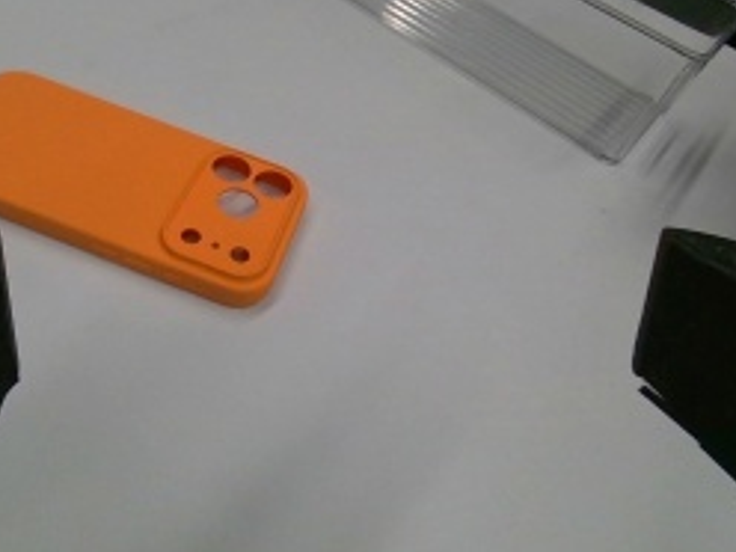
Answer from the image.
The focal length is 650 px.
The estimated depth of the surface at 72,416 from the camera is 7.7 inches.
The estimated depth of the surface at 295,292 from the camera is 10.1 inches.
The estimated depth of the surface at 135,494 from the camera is 7.4 inches.
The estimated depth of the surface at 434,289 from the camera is 11.0 inches.
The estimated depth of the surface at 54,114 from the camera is 10.2 inches.
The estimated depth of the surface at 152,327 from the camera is 8.9 inches.
